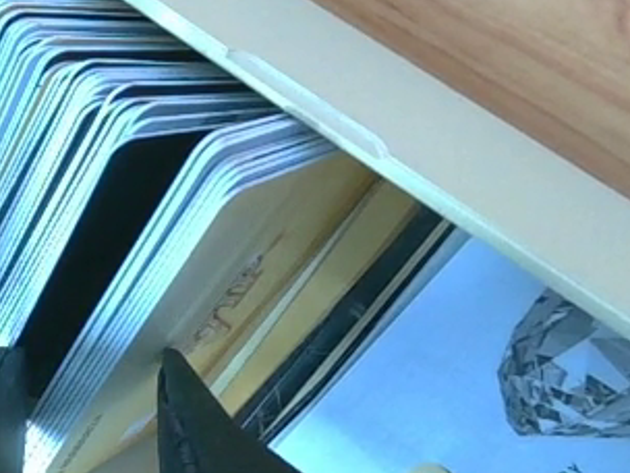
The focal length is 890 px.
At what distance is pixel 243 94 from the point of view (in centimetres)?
13.4

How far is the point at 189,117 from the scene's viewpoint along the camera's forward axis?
121 millimetres

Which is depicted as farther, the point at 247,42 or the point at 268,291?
the point at 268,291

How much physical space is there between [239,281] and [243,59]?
0.035 metres

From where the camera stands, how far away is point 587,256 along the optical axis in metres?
0.120

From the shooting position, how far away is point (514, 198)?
124mm

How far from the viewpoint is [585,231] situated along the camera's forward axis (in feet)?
0.414

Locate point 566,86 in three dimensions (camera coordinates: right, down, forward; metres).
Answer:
(0.037, -0.023, 0.149)

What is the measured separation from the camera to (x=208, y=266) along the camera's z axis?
0.124 meters

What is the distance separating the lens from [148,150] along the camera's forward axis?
0.408 feet

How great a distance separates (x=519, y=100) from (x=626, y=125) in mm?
16

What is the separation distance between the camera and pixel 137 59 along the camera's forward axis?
0.419 feet

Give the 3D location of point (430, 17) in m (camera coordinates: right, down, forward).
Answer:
(0.018, -0.036, 0.153)

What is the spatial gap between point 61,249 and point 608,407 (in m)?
0.077

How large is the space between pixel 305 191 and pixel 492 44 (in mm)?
43

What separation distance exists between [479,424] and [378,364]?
0.017 metres

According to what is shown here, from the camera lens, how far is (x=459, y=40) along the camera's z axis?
0.153m

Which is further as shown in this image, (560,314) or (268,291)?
(268,291)

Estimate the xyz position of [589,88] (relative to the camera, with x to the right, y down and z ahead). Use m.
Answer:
(0.040, -0.023, 0.148)

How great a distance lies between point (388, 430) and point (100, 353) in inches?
1.88
